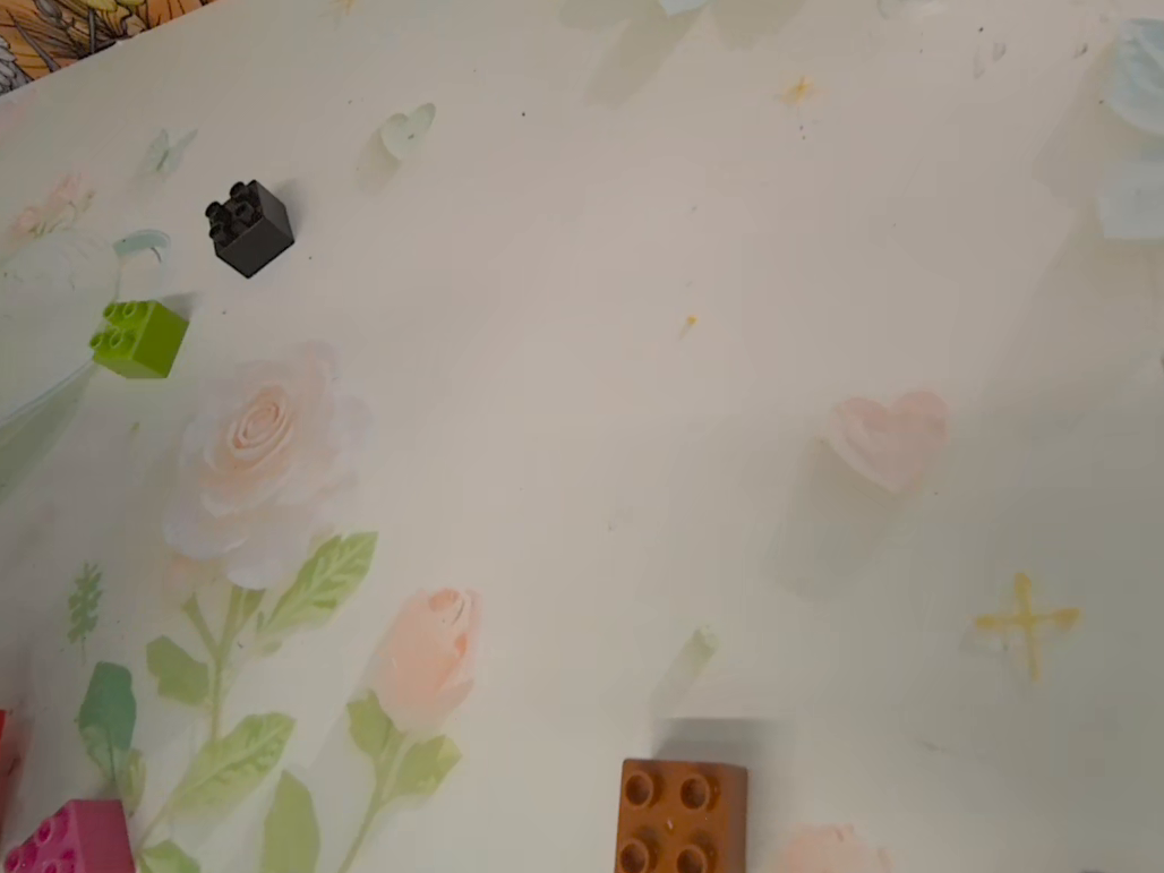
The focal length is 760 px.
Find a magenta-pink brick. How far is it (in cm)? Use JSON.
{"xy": [67, 869], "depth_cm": 27.4}
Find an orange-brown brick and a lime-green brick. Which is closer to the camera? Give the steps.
Orange-brown brick: at (686, 802), depth ≈ 20.5 cm
Lime-green brick: at (143, 331), depth ≈ 38.3 cm
Compare the depths: 20.5 < 38.3
Answer: orange-brown brick
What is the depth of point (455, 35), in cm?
40.5
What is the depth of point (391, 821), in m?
0.259
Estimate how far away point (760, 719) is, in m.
0.227
